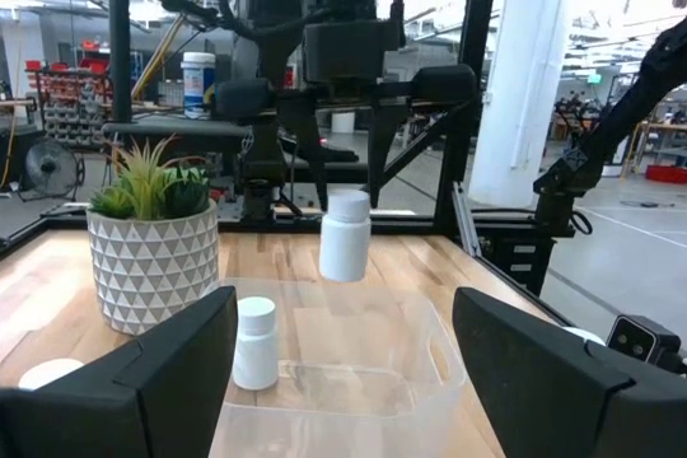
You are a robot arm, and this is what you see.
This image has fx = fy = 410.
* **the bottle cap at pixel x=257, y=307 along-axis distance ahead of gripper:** 21.6 cm
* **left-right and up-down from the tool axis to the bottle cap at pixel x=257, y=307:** left by 5.6 cm, down by 12.5 cm
